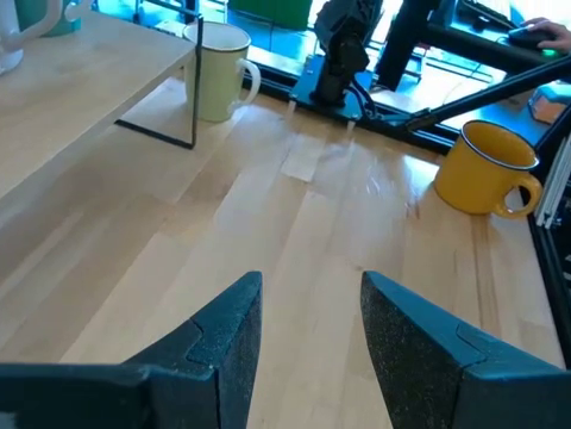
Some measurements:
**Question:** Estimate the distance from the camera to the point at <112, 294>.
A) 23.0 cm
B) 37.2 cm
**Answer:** B) 37.2 cm

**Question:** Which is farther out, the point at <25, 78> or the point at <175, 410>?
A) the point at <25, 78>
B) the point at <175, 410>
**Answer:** A) the point at <25, 78>

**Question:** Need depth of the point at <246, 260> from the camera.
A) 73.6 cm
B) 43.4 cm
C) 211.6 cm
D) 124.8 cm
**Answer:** B) 43.4 cm

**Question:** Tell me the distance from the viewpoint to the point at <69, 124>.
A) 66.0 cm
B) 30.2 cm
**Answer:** B) 30.2 cm

